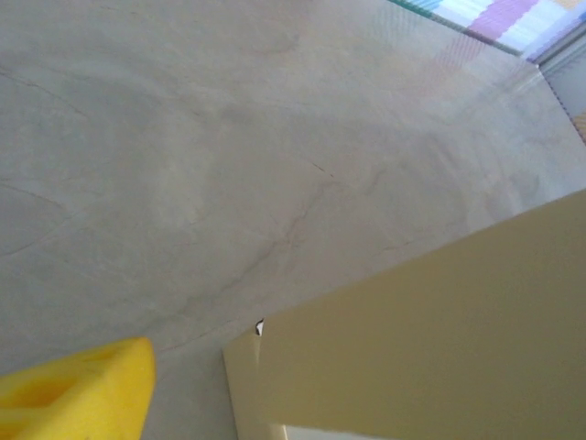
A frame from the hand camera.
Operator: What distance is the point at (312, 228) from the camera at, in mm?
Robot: 231mm.
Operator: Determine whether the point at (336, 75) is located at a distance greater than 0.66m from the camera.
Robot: Nope.
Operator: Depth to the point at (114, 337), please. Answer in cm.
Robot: 15.2cm.
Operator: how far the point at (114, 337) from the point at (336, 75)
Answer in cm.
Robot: 27.1cm.
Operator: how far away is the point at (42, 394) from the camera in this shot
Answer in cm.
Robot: 7.2cm.
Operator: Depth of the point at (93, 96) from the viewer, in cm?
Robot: 19.4cm.
